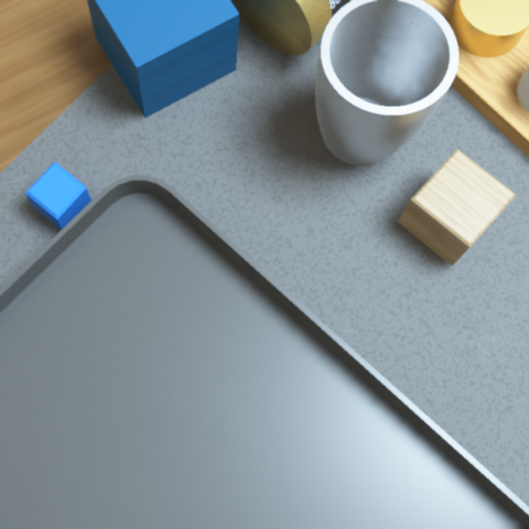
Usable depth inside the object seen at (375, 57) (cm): 7.8
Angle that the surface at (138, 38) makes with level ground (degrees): 0
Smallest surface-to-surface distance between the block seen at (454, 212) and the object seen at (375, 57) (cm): 1.9
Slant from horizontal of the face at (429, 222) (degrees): 89
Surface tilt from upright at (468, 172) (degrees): 90
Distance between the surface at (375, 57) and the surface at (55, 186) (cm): 16.8
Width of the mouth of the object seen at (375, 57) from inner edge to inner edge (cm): 5.2
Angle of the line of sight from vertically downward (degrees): 16
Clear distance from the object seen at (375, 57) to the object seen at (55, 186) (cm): 11.7
